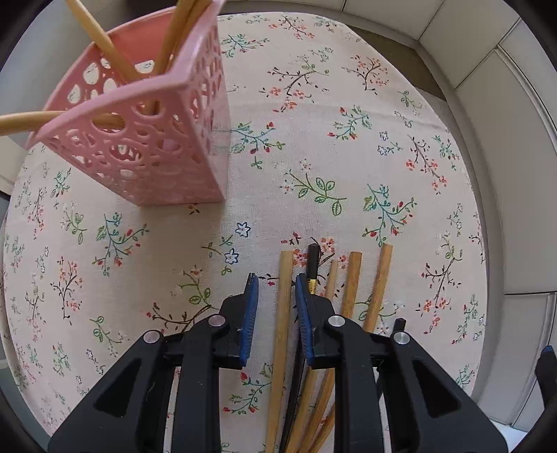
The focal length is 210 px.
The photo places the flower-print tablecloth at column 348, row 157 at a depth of fifteen centimetres.
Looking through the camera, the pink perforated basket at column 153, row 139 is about six centimetres away.
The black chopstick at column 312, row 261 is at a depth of thirteen centimetres.
